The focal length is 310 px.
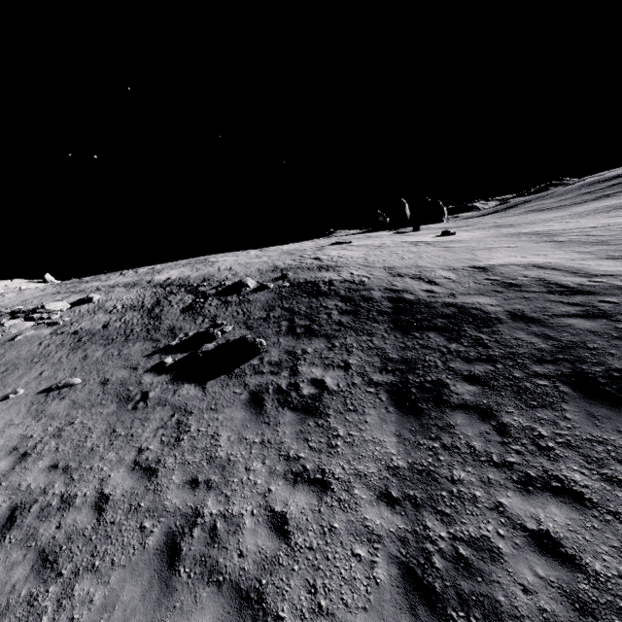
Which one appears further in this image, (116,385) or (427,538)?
(116,385)

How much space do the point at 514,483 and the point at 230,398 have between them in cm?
724

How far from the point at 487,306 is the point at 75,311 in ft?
73.7

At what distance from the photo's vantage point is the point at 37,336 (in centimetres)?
1611

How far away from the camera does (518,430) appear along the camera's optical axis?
21.0 feet

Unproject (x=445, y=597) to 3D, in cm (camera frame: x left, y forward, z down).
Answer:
(-180, 416, 383)

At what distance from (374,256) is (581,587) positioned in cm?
2073

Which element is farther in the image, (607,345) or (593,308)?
(593,308)

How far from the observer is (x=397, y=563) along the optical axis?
466cm

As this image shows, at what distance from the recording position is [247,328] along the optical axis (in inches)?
560

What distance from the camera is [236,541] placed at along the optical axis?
5398 mm

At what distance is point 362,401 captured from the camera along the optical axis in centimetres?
826

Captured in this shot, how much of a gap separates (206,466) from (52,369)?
33.1 feet

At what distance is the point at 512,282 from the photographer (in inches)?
542

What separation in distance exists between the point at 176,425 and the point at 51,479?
293cm

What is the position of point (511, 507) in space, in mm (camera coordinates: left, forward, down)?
(-3219, 4988, 3157)

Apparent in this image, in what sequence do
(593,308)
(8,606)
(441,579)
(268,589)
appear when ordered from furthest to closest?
(593,308) → (8,606) → (268,589) → (441,579)

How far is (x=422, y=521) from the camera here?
16.9 feet

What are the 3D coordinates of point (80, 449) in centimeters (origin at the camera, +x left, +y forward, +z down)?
(624, 841, 375)

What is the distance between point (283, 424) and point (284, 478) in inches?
66.0

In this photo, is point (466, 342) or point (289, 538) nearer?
point (289, 538)

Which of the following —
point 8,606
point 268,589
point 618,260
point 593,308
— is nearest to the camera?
point 268,589

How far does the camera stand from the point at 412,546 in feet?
15.8
